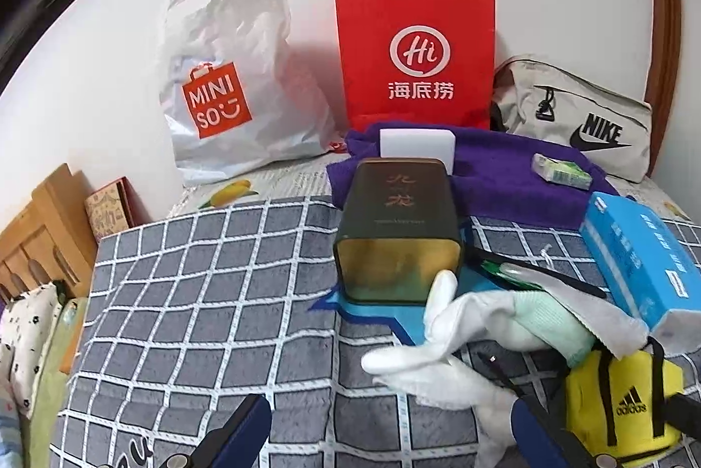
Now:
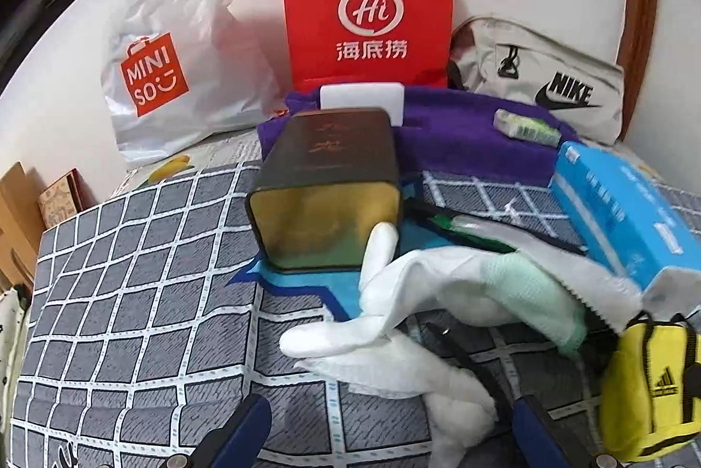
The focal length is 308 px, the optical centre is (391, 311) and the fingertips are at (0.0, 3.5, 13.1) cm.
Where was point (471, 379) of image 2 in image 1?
[512, 396]
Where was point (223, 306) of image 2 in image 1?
[307, 329]
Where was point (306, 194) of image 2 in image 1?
[381, 241]
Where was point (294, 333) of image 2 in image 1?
[375, 355]
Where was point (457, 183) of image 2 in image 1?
[501, 229]
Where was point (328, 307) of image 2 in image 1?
[397, 335]
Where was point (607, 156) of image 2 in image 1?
[631, 204]
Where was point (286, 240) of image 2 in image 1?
[360, 276]
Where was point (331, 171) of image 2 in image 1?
[405, 226]
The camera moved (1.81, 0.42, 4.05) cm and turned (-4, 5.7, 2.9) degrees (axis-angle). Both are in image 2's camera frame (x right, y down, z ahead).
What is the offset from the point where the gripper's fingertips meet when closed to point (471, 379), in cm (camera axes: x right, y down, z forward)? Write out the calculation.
Same point in image 1: (512, 396)
Lens distortion: too large to triangulate
Depth ≈ 12.1 cm
Right of the camera ≈ 3.3 cm
Down from the camera ≈ 2.8 cm
From the fingertips = (right, down, depth) − fingertips = (3.3, 2.8, 12.1) − (0.0, 3.5, 13.1) = (3.3, -0.7, -1.0) cm
If I closed now, would that point be between the fingertips? maybe
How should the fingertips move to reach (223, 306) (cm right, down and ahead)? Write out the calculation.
Same point in image 1: (307, 329)
Lens distortion: too large to triangulate
Depth ≈ 15.5 cm
Right of the camera ≈ -9.5 cm
Down from the camera ≈ -0.3 cm
From the fingertips = (right, down, depth) − fingertips = (-9.5, -0.3, 15.5) − (0.0, 3.5, 13.1) = (-9.5, -3.8, 2.4) cm
If I closed now, would that point be between the fingertips? no
